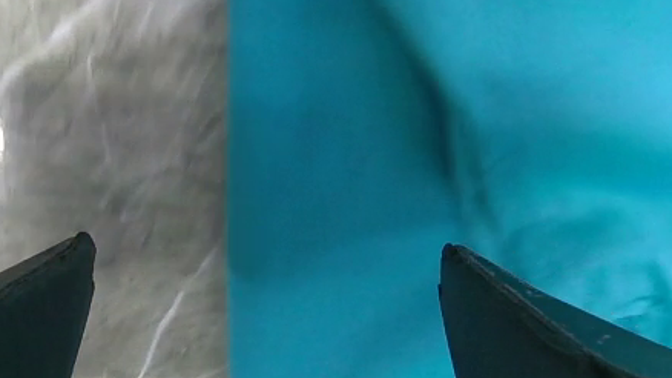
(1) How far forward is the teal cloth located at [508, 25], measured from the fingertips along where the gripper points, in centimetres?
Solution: Roughly 5.7 centimetres.
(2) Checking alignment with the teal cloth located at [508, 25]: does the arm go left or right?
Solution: For the teal cloth located at [508, 25], it's right.
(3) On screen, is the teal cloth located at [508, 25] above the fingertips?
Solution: Yes.
